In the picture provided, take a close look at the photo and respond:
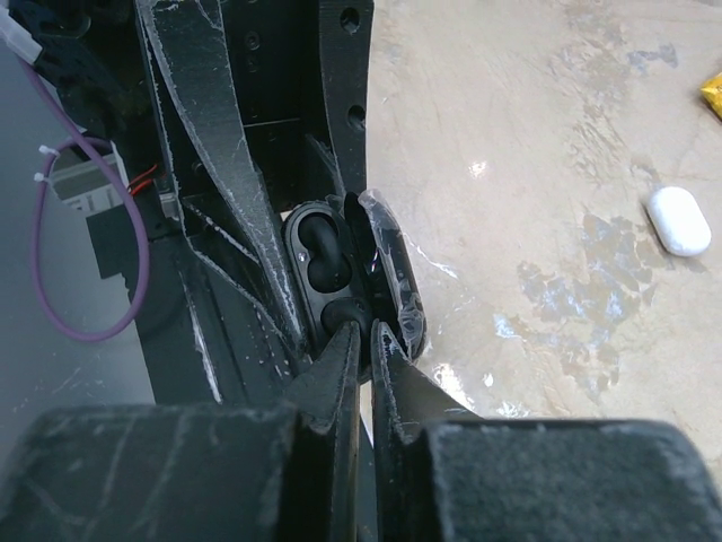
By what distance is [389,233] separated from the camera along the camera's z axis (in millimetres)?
146

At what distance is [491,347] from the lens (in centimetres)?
37.7

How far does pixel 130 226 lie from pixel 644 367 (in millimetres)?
468

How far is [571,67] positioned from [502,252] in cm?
23.5

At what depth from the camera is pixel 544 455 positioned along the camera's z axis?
0.032 metres

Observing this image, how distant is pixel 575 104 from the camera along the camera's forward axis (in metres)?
0.456

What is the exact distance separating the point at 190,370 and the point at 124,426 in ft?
1.186

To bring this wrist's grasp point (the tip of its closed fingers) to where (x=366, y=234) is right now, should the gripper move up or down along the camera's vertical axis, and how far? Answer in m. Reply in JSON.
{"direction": "up", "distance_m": 0.033}

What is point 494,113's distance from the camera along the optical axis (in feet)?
1.486

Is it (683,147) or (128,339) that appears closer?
(128,339)

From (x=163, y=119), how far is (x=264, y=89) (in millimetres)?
38

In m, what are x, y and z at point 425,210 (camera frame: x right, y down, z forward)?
(0.052, -0.063, 0.417)

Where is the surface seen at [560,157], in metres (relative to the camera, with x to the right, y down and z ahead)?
(0.188, -0.119, 0.436)

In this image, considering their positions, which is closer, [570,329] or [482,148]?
[570,329]

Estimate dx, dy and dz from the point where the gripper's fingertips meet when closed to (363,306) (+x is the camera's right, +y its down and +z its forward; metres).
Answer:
(-0.001, -0.008, 0.007)

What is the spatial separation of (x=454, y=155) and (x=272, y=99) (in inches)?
11.67

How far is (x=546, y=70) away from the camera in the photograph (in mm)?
471

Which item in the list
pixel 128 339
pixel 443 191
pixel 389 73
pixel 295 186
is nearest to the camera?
pixel 295 186

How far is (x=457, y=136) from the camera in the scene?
0.444 meters

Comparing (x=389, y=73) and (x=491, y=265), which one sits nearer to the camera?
(x=491, y=265)

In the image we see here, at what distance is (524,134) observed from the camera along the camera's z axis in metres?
0.445

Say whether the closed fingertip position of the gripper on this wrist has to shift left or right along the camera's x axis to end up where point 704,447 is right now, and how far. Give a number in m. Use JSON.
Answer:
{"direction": "right", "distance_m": 0.026}

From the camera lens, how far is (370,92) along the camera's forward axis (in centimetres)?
46.1

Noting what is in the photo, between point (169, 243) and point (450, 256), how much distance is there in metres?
0.255

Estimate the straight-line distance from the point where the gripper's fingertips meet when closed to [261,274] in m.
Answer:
0.046

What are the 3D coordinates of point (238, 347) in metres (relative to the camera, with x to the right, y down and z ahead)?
(-0.110, 0.058, 0.372)

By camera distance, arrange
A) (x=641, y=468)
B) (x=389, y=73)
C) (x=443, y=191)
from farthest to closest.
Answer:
(x=389, y=73)
(x=443, y=191)
(x=641, y=468)
